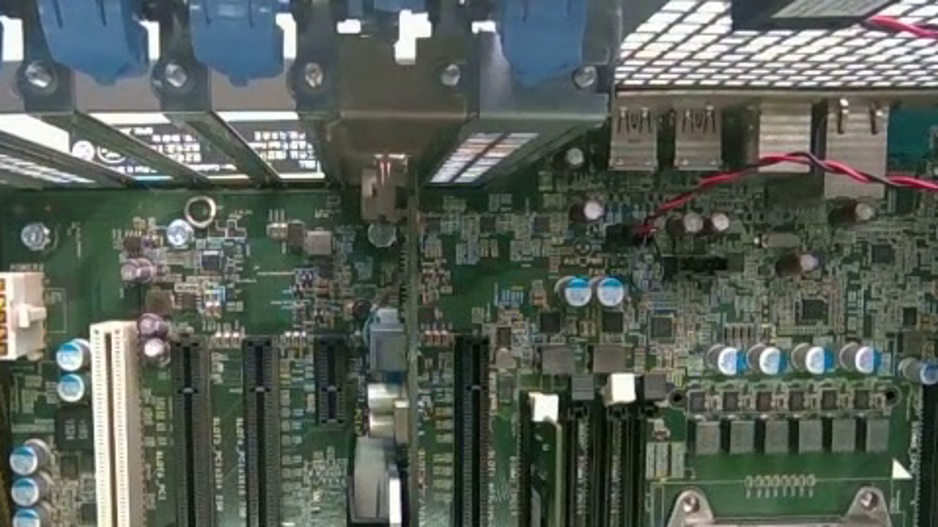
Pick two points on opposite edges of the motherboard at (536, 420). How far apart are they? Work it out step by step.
Actual size: about 27.7 cm
Opposite edges: (12, 392), (937, 442)
Apparent size = sqrt((937 - 12)^2 + (442 - 392)^2) = 926 px
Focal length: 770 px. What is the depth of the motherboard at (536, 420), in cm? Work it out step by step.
Distance = focal length * actual size / apparent size = 770 * 27.7 / 926 = 23.0 cm
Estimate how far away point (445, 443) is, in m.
0.229
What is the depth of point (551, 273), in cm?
22.7
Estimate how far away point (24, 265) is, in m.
0.222
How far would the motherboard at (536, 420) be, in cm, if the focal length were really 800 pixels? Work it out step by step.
Distance = focal length * actual size / apparent size = 800 * 27.7 / 926 = 23.9 cm
